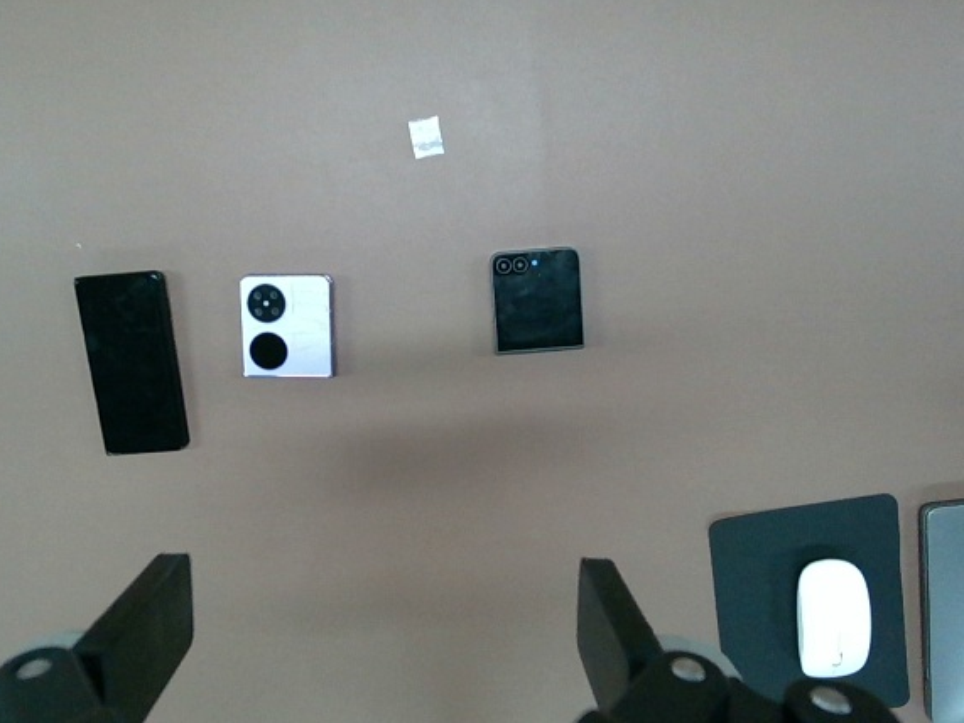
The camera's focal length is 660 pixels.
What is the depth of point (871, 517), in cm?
56.3
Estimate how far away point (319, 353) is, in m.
0.542
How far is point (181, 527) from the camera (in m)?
0.586
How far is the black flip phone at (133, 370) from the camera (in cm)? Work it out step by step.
Real size ~ 15.5 cm
Edges: (119, 275), (145, 452)
Size in pixels = sqrt((145 - 119)**2 + (452 - 275)**2) = 179 px
Depth = focal length * real size / size in pixels = 660 * 15.5 / 179 = 57.2 cm
